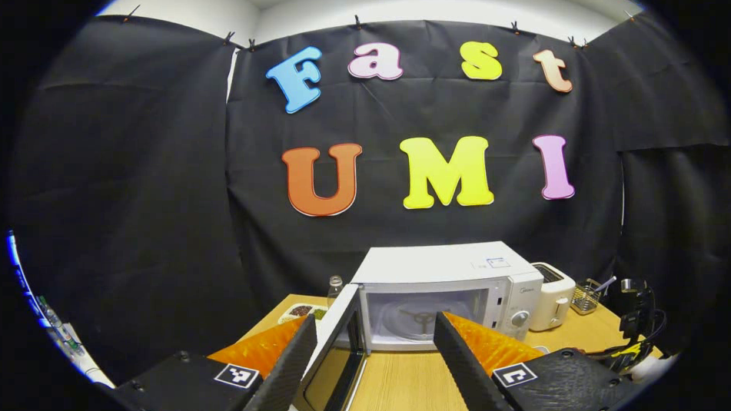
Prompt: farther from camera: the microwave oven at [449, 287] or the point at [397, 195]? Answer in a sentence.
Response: Between the microwave oven at [449, 287] and the point at [397, 195], the greater distance from the camera belongs to the point at [397, 195].

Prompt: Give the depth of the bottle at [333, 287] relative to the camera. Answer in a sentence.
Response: The estimated depth of the bottle at [333, 287] from the camera is 55.4 centimetres.

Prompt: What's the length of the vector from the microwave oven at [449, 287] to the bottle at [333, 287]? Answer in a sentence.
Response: distance from the microwave oven at [449, 287] to the bottle at [333, 287] is roughly 27.4 centimetres

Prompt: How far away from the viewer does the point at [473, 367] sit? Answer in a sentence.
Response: Relative to the camera, the point at [473, 367] sits at a depth of 7.4 centimetres.

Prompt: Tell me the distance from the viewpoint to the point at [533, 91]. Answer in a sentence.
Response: The point at [533, 91] is at a depth of 74.7 centimetres.

